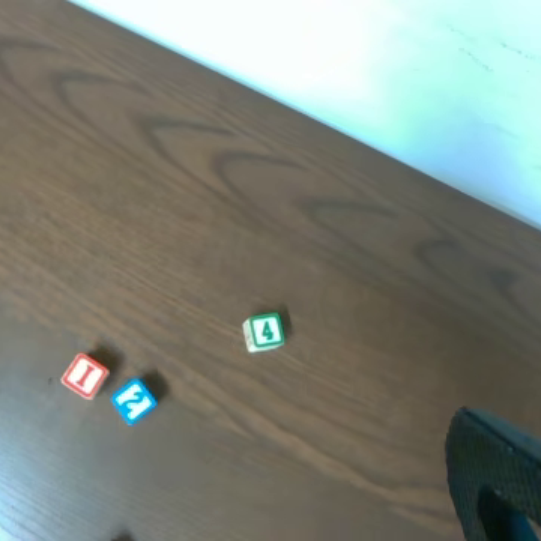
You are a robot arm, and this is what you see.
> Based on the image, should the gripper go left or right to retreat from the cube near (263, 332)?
left
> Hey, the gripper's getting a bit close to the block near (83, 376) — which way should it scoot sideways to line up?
left
